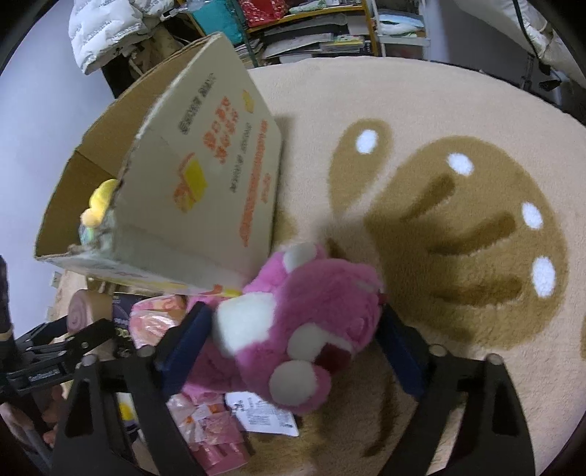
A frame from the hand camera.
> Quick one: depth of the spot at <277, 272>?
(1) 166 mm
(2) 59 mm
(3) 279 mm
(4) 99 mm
4
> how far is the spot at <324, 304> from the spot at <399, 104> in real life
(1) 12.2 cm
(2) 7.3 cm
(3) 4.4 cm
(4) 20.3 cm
4
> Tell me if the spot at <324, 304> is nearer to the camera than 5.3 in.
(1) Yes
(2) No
1
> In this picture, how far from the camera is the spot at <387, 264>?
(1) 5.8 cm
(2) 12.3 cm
2
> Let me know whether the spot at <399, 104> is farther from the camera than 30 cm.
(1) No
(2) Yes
1
